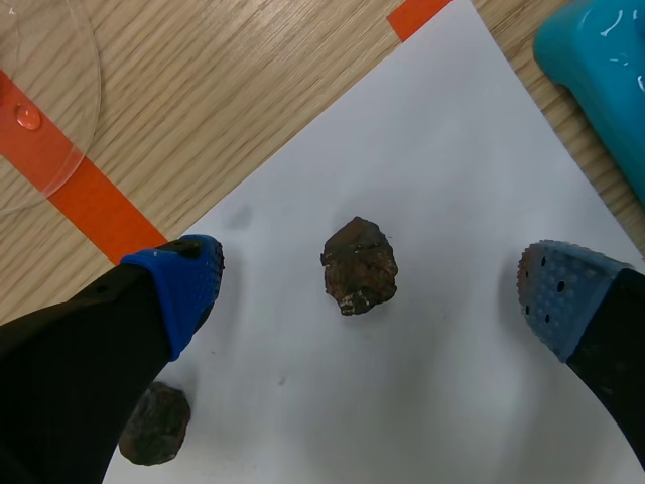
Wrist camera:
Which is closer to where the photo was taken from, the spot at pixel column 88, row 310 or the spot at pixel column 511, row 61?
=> spot at pixel column 88, row 310
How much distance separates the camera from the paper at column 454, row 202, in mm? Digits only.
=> 126
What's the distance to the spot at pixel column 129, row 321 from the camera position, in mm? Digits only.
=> 80
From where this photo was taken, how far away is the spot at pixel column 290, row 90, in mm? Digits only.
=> 118
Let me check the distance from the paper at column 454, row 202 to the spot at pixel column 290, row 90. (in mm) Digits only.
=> 61
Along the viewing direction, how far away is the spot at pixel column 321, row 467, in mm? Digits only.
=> 155
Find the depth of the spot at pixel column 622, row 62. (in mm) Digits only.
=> 103
